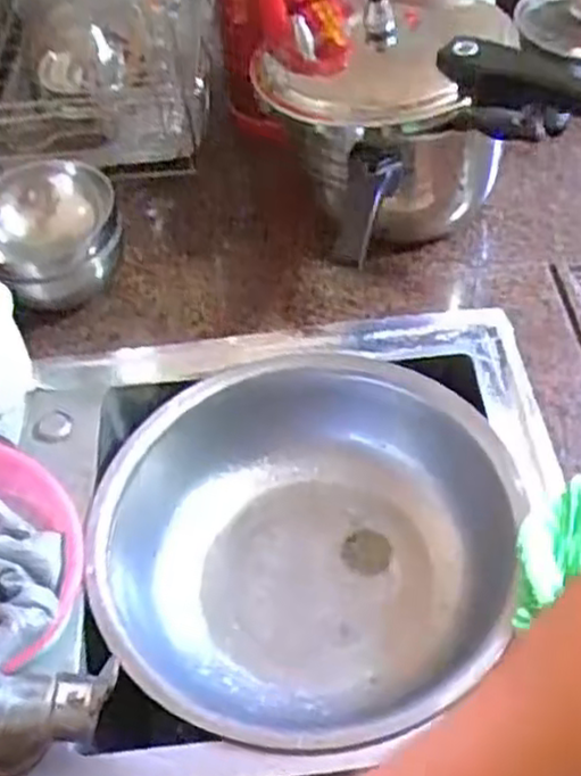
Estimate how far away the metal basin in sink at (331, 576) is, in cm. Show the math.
Edge pixels: (85, 551), (516, 551)
Real size ≈ 35.8 cm
Size in pixels = 516 − 85 = 431 px
Focal length ≈ 830 px
Depth = focal length × real size / size in pixels = 830 × 35.8 / 431 = 68.9 cm
